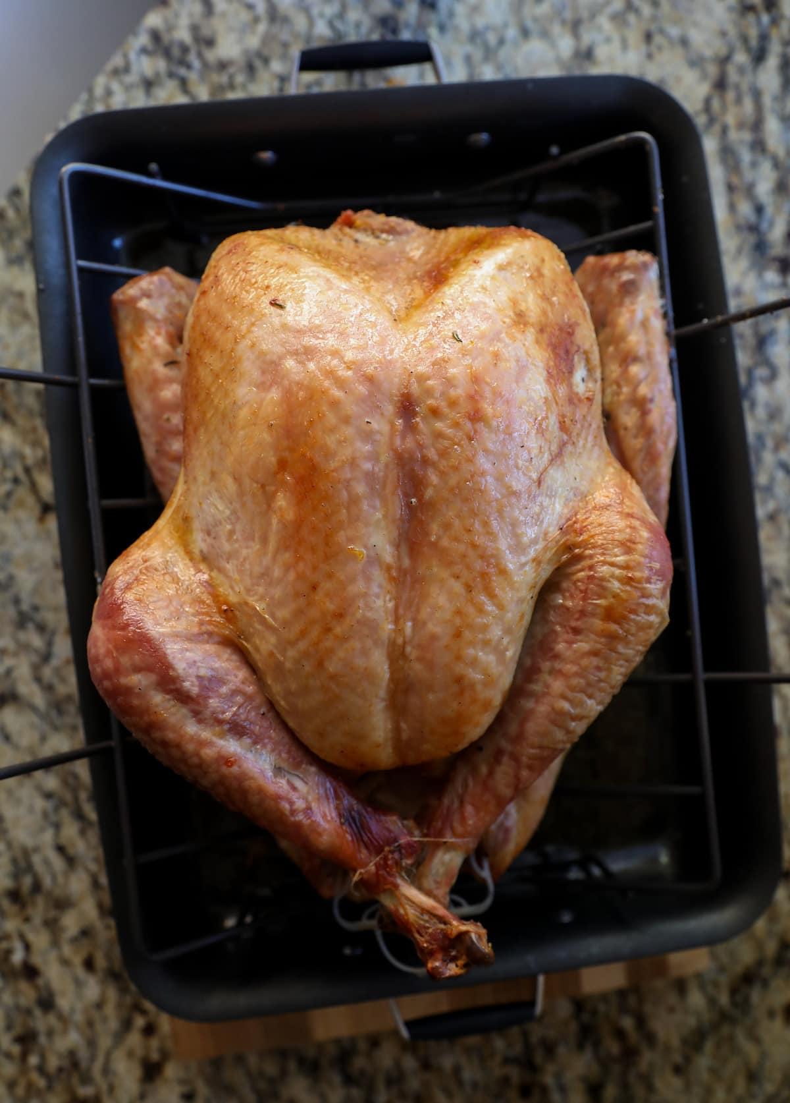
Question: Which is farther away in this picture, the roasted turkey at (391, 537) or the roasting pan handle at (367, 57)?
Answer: The roasting pan handle sits farther back.

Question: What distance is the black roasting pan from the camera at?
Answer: Close to 59.0 centimeters.

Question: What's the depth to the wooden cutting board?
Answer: It's 56.5 centimeters away.

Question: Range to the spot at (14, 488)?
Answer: Roughly 58.5 centimeters.

